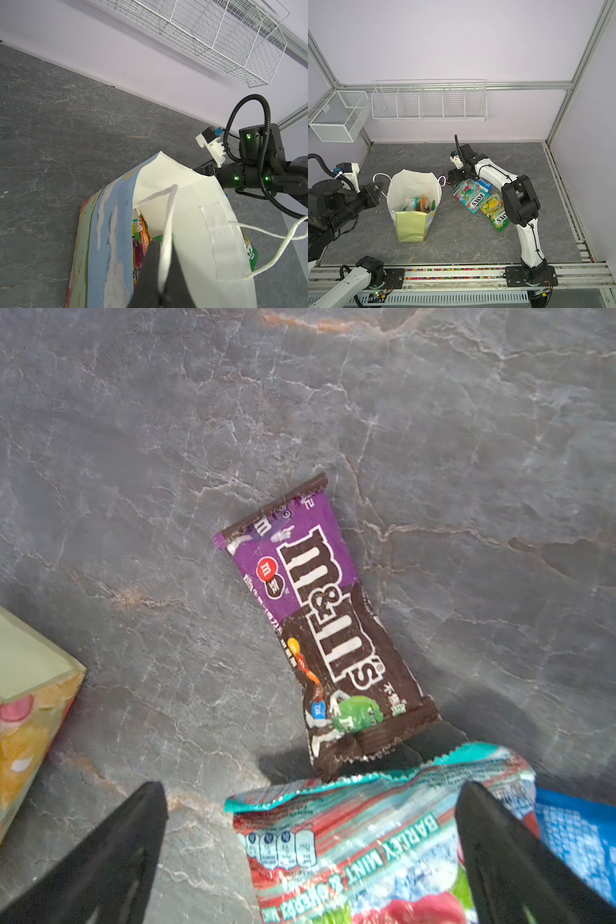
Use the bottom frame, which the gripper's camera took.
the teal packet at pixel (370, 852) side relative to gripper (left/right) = right
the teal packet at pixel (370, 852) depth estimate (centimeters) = 13.3
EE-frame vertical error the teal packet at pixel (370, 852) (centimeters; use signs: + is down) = +5.0
